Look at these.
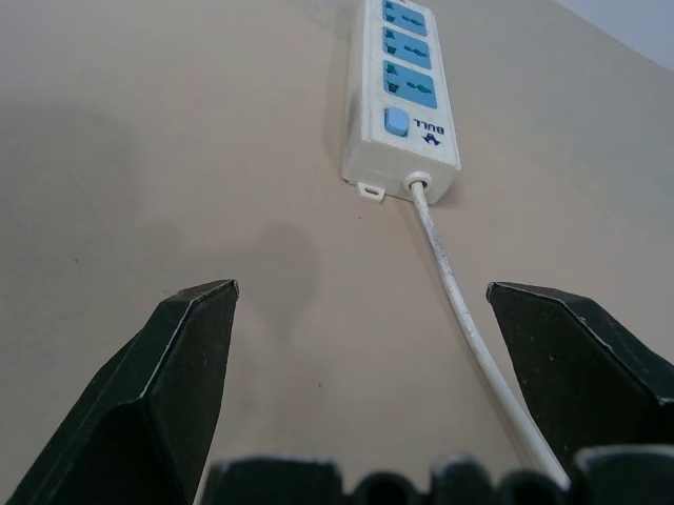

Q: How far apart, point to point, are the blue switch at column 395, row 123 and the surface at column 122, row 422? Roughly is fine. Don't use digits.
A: Seventeen centimetres
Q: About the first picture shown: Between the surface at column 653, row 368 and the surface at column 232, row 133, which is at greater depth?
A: The surface at column 232, row 133
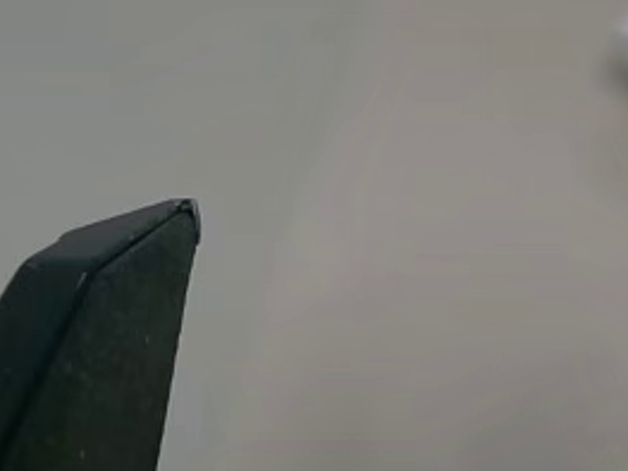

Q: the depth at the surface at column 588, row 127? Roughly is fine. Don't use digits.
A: Twenty-nine centimetres
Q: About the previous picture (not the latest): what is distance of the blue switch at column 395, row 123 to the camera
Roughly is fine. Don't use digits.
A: Nineteen centimetres
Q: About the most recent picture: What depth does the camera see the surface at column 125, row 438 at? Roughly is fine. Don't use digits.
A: Eight centimetres
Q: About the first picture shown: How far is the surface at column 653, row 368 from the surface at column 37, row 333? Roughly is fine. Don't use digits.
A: Sixteen centimetres
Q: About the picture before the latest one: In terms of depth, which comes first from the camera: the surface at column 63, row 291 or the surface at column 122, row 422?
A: The surface at column 122, row 422
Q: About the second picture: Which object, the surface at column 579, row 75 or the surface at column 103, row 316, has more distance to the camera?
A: The surface at column 579, row 75
